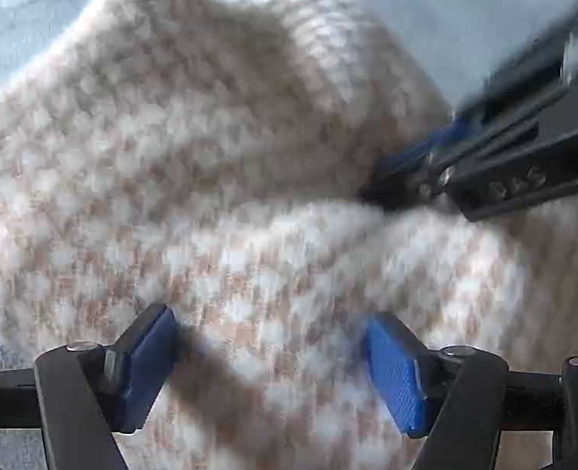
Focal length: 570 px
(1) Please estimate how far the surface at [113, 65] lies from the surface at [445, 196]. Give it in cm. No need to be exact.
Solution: 12 cm or so.
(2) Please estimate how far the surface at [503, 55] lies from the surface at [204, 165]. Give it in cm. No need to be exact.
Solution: 32 cm or so.
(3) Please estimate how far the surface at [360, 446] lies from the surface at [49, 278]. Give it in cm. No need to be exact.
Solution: 10 cm or so.
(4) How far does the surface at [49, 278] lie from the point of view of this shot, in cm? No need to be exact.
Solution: 16 cm.
